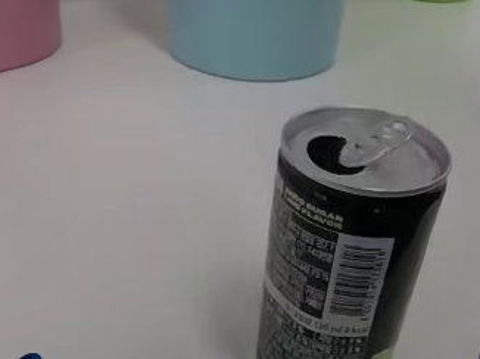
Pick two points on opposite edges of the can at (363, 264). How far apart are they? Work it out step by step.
Actual size ~ 4.9 cm
Opposite edges: (268, 253), (418, 271)
Size in pixels = sqrt((418 - 268)**2 + (271 - 253)**2) = 151 px
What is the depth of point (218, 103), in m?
0.431
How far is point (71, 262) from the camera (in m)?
0.275
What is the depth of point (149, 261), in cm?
27.9
